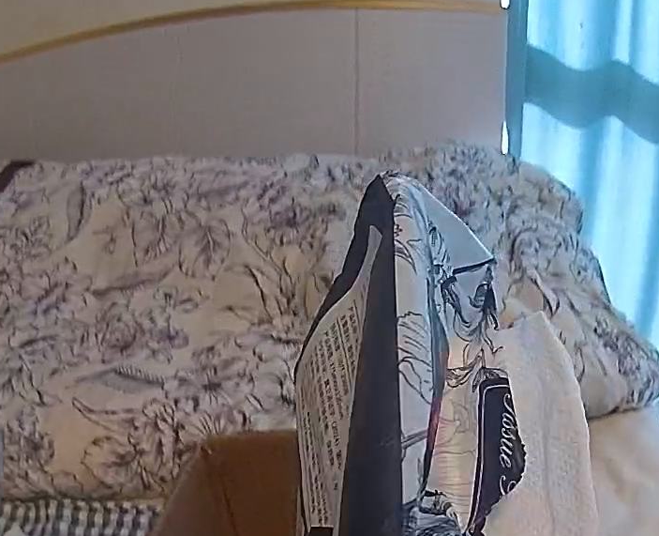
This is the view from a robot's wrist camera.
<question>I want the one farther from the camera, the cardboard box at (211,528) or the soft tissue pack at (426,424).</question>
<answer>It's the cardboard box.</answer>
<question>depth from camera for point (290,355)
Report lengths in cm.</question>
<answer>That's 63.7 cm.</answer>
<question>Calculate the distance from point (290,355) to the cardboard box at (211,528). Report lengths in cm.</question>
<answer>~26.8 cm</answer>
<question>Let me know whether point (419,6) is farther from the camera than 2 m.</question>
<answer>No</answer>
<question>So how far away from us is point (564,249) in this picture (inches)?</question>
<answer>It's about 30.7 in away.</answer>
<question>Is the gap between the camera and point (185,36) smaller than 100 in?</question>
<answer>Yes</answer>
